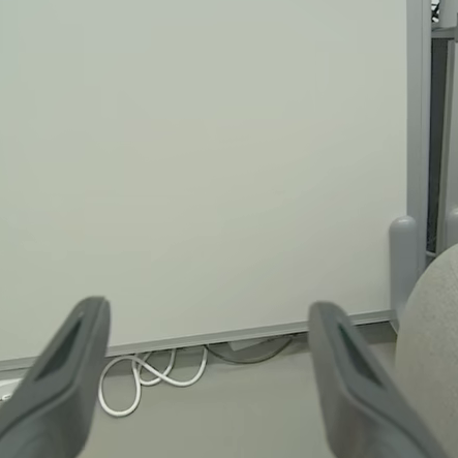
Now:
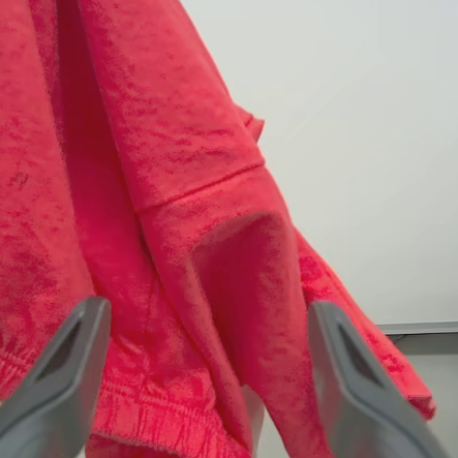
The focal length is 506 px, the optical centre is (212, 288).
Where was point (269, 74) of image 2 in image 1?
[151, 82]
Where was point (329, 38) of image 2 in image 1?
[207, 44]
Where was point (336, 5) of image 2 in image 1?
[210, 11]
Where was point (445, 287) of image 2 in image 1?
[344, 282]
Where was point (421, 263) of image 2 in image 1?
[319, 260]
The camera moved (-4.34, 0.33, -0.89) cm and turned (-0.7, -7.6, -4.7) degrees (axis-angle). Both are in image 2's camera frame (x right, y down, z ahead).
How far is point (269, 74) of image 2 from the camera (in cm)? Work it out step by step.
Same point in image 1: (151, 82)
Lens distortion: small
Corrected for the turn = (151, 82) rotated by (0.7, 7.6, 4.7) degrees = (236, 74)
Parallax in x = 236 - 269 = -33 px
Pixels from centre = 236 - 212 = 24 px
Depth = (focal length * move right - pixels from centre * move ahead) / parallax = (506 * (-4.34) - 24 * (-0.89)) / (-33) = (-2196.04 - (-21.36)) / (-33) = -2174.68 / (-33) = 65.9 cm
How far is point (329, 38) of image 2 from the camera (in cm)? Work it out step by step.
Same point in image 1: (207, 44)
Lens distortion: small
Corrected for the turn = (207, 44) rotated by (0.7, 7.6, 4.7) degrees = (295, 37)
Parallax in x = 295 - 329 = -34 px
Pixels from centre = 295 - 212 = 83 px
Depth = (focal length * move right - pixels from centre * move ahead) / parallax = (506 * (-4.34) - 83 * (-0.89)) / (-34) = (-2196.04 - (-73.87)) / (-34) = -2122.17 / (-34) = 62.4 cm
